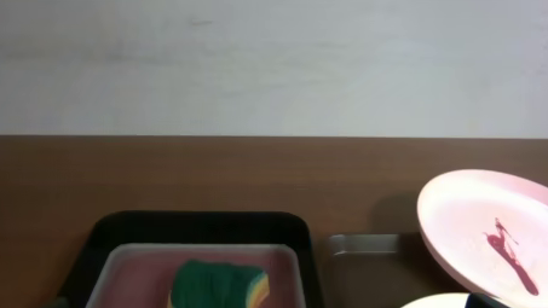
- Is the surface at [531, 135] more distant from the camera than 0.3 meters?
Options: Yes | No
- Yes
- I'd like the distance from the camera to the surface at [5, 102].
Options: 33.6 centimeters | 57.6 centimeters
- 57.6 centimeters
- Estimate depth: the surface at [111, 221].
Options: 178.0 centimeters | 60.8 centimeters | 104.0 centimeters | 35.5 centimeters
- 35.5 centimeters
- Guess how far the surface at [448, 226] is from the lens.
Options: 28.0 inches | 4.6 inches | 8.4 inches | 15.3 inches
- 15.3 inches
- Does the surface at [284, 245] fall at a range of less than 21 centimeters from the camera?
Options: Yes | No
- No
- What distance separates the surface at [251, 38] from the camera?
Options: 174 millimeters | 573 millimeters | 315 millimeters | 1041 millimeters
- 573 millimeters
